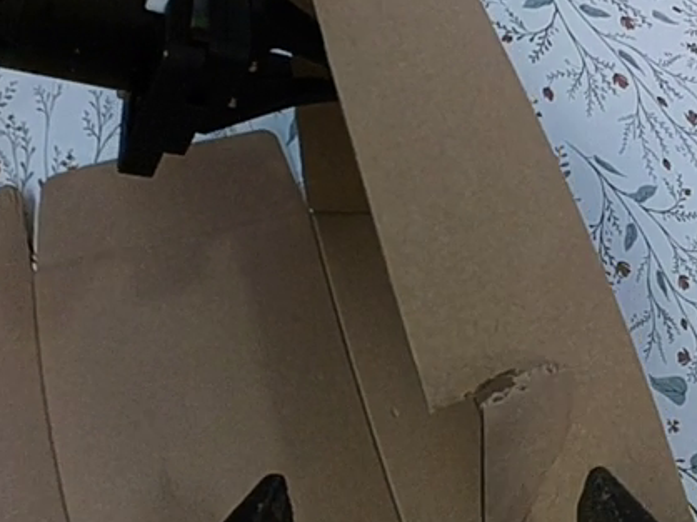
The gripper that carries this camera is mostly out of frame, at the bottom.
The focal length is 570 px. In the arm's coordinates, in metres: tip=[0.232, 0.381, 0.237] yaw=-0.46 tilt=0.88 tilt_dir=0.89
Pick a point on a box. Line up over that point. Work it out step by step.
Box: pixel (349, 351)
Going straight down, the gripper lands at: (331, 464)
Offset right in the picture ~ 0.010 m
Offset up in the picture ~ 0.066 m
Picture right, in the arm's axes = (cos(yaw), sin(yaw)) = (cos(-0.46), sin(-0.46)) = (0.896, -0.444)
Picture up, in the arm's axes = (-sin(yaw), cos(yaw)) = (0.444, 0.896)
Move = offset right * picture right + offset up * picture up = 0.010 * (0.896, -0.444) + 0.066 * (0.444, 0.896) = (0.038, 0.055) m
Target = tip + move = (0.232, 0.381) + (0.038, 0.055) = (0.270, 0.436) m
Distance to move = sqrt(0.038**2 + 0.055**2) = 0.067 m
Lined up already (within 0.02 m)? 0.067 >= 0.02, so no
